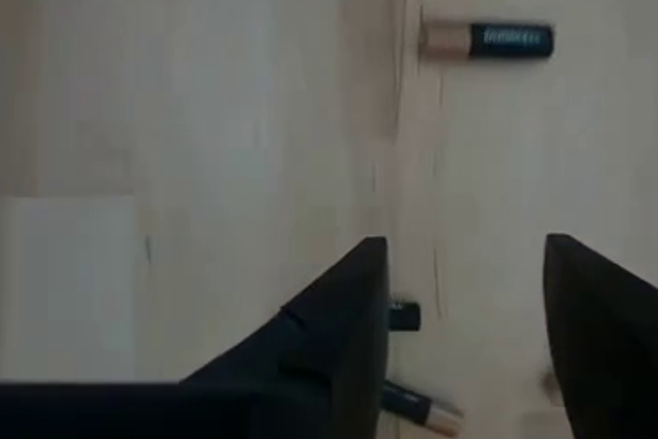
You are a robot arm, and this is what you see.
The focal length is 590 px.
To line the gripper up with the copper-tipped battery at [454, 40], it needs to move 1.0 cm to the right.
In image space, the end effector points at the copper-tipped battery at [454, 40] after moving up.
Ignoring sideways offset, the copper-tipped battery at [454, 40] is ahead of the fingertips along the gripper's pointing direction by 11.5 cm.
